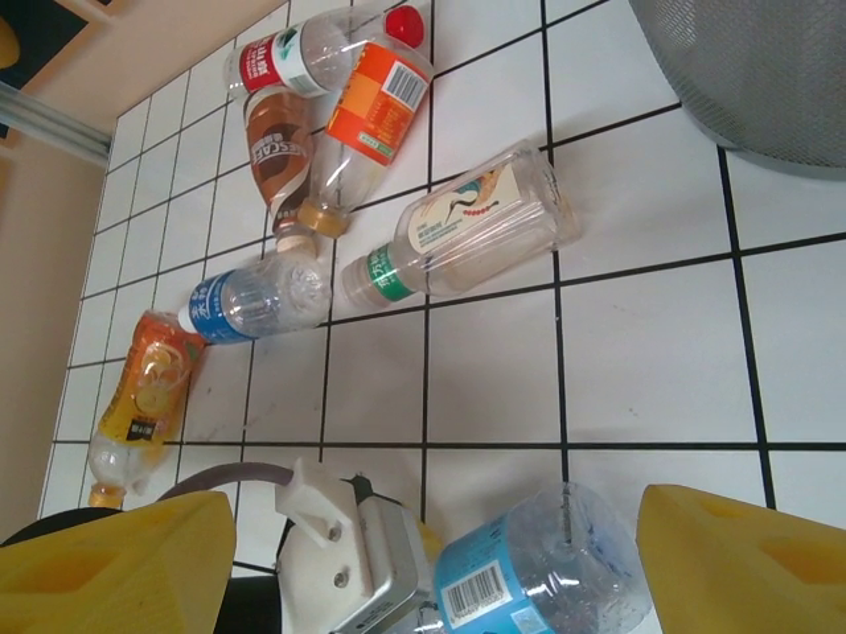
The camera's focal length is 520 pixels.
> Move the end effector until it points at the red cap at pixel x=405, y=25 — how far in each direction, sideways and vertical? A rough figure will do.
17 millimetres to the left; 100 millimetres up.
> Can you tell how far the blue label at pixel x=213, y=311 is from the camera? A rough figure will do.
Approximately 437 millimetres.
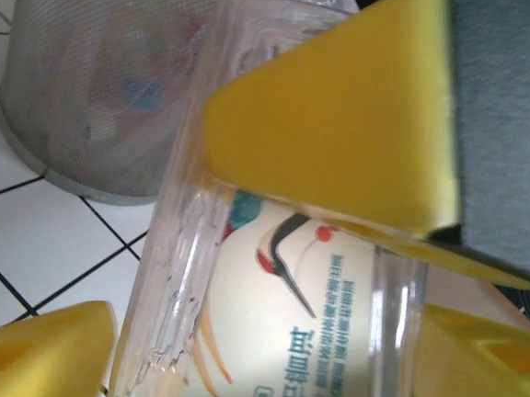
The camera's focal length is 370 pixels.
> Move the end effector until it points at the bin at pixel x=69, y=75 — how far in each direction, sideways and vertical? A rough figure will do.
135 millimetres to the left; 28 millimetres up.
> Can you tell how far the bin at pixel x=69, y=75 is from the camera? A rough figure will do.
Approximately 263 millimetres.
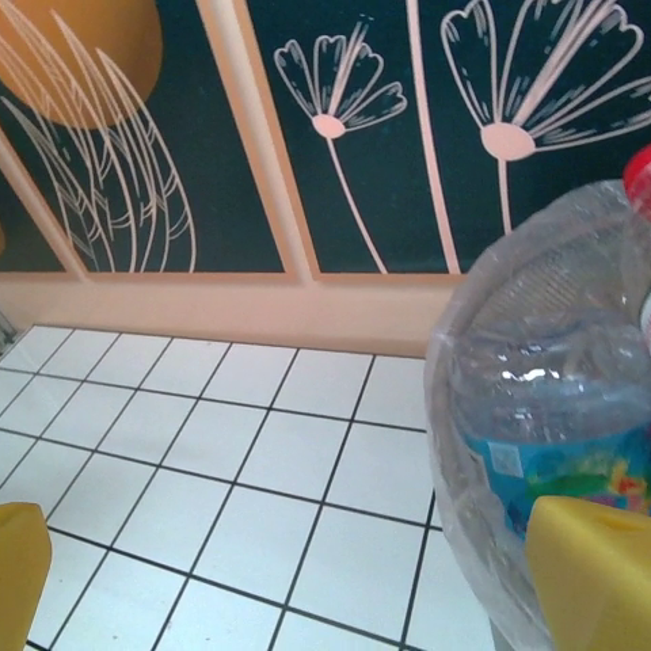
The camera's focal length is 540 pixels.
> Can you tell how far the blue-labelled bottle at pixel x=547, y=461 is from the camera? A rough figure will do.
Approximately 189 millimetres.
